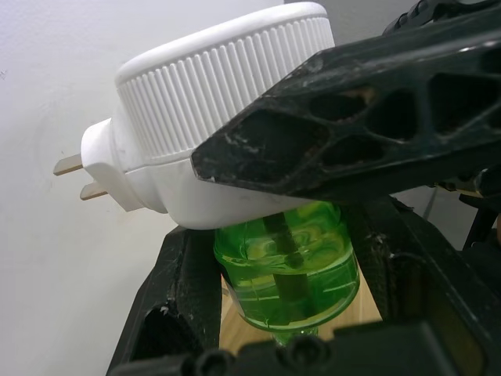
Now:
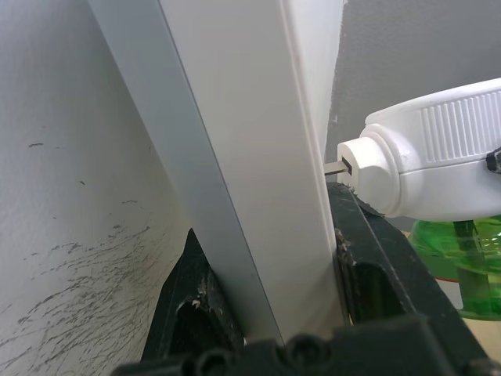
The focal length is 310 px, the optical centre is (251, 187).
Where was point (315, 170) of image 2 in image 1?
moved
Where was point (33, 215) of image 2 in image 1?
out of view
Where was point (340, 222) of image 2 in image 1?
on the gripper
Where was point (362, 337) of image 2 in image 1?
on the gripper
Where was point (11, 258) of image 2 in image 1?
out of view
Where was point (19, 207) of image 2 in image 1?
out of view
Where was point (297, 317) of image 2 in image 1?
out of view
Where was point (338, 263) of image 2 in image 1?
on the gripper
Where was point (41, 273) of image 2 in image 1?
out of view
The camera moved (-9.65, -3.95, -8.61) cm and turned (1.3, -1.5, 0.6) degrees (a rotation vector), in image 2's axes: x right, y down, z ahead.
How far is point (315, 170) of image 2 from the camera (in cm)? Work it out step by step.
Same point in image 1: it moved, so can't triangulate
Estimated depth ≈ 5.7 cm
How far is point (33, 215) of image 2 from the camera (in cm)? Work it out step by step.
Same point in image 1: out of view, so can't triangulate
Estimated depth ≈ 6.4 cm
